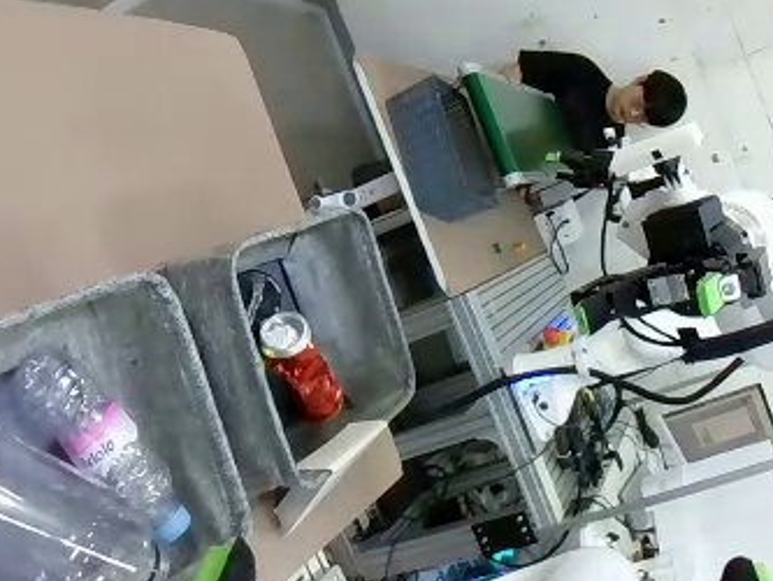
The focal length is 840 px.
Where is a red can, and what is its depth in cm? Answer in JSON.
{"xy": [289, 352], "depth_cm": 78.3}
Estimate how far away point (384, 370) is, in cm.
95.5
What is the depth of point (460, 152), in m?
1.887
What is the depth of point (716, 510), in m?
1.898
